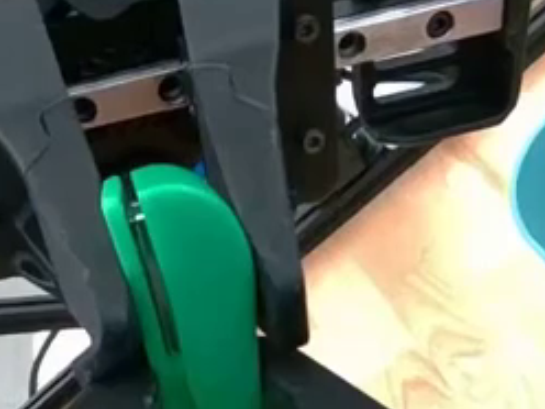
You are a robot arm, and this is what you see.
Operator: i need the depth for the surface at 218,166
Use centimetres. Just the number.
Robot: 11.2
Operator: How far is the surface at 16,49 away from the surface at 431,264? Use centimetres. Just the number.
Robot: 37.3
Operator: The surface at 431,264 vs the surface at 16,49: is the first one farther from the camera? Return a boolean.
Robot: True
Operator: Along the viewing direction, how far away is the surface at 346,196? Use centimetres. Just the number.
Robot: 53.0
